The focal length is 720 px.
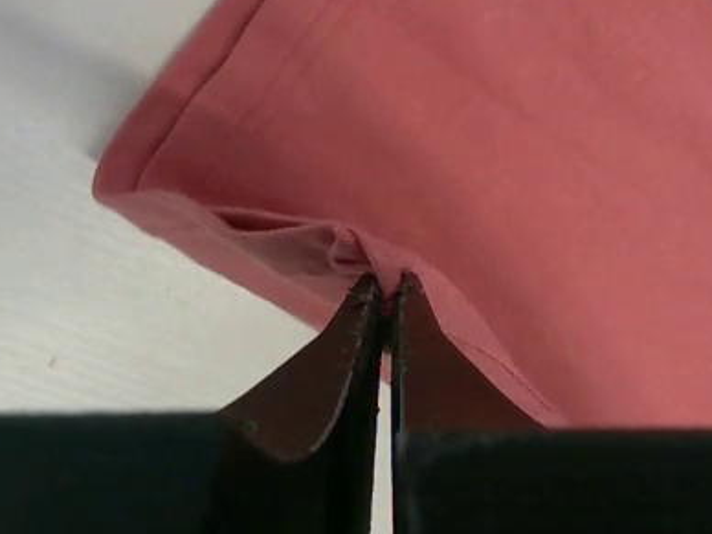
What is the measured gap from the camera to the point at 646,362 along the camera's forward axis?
32.0 cm

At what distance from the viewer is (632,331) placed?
12.06 inches

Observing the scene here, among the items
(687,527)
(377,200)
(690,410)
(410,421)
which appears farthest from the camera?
(690,410)

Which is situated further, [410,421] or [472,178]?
[472,178]

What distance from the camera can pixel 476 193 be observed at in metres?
0.25

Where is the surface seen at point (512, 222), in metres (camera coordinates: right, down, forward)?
(0.057, -0.016, 0.257)

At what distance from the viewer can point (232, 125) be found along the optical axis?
208 mm

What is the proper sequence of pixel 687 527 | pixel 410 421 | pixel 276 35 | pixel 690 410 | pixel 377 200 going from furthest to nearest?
pixel 690 410 > pixel 377 200 > pixel 276 35 > pixel 410 421 > pixel 687 527

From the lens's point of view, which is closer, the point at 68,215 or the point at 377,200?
the point at 68,215

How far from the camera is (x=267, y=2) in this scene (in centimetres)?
19.3

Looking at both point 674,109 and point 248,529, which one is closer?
point 248,529

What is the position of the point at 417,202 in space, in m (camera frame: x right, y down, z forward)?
(0.021, -0.022, 0.240)

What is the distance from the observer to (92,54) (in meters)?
0.19

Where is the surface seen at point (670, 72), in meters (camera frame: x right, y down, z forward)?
(0.116, -0.071, 0.248)

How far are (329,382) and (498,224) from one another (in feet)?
0.57

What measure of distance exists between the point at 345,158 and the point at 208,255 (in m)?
0.05

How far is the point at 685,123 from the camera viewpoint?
262 mm

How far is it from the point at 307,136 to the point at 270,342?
0.240 ft

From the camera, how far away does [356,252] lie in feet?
0.60

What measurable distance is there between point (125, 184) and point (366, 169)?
72 millimetres

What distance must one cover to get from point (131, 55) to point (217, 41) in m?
0.02

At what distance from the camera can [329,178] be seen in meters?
0.23
